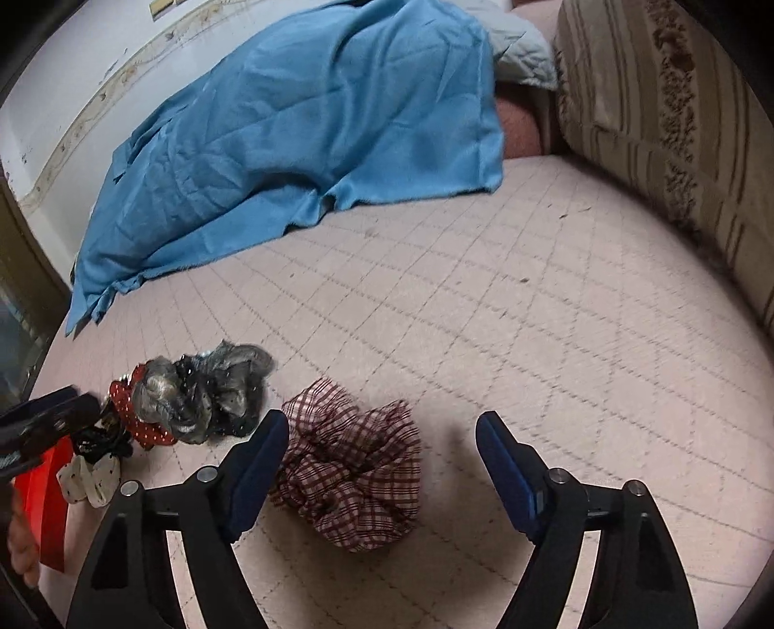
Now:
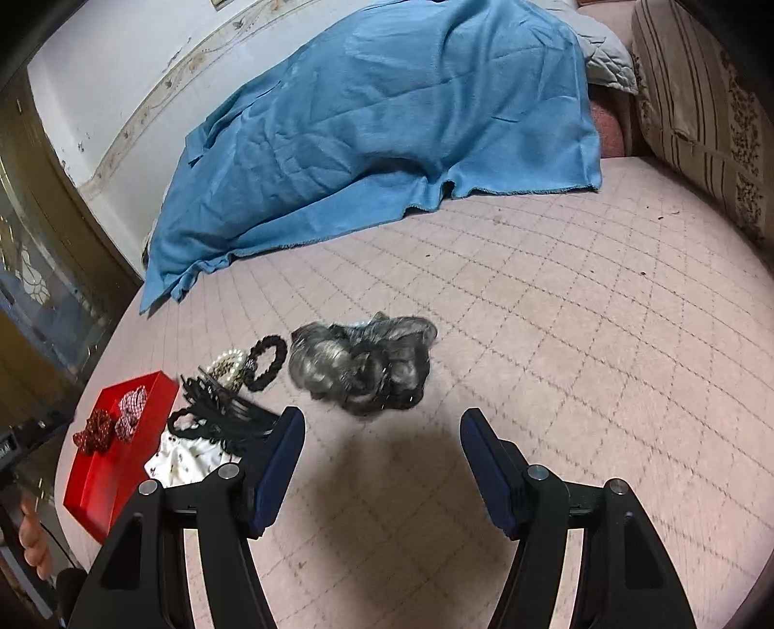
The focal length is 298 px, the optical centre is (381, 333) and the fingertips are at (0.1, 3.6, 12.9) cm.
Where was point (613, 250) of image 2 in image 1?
[492, 256]
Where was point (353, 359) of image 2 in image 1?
[183, 390]
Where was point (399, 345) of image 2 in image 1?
[227, 375]
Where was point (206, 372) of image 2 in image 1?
[105, 396]
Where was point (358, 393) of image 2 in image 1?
[184, 423]
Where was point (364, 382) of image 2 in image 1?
[193, 412]
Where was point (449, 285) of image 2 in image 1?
[302, 306]
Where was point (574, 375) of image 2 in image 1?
[408, 405]
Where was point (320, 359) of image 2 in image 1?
[152, 392]
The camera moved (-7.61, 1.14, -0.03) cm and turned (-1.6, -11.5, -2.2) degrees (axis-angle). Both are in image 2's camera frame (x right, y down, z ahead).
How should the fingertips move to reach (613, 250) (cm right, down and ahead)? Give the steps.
Match in image 1: (492, 256)
Lens distortion: too large to triangulate
Depth by eye ≈ 20.2 cm
Right of the camera ≈ 21.2 cm
Down from the camera ≈ -7.6 cm
Offset = (right, down, depth) - fingertips = (21.2, -7.6, 20.2) - (0.1, 3.6, 12.9) = (21.1, -11.2, 7.3) cm
Would closing now pinch that exact spot? no
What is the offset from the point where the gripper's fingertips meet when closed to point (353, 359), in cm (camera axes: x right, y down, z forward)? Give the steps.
Match in image 1: (183, 390)
Lens distortion: too large to triangulate
Depth by eye ≈ 16.9 cm
Right of the camera = (x - centre x) · depth / focal length = (353 - 381) · 16.9 / 298 = -1.6 cm
Down from the camera = (y - centre y) · depth / focal length = (359 - 333) · 16.9 / 298 = 1.5 cm
Offset = (right, down, depth) - fingertips = (-1.6, 1.5, 16.9) - (0.1, 3.6, 12.9) = (-1.7, -2.1, 4.0) cm
Would closing now pinch that exact spot? no
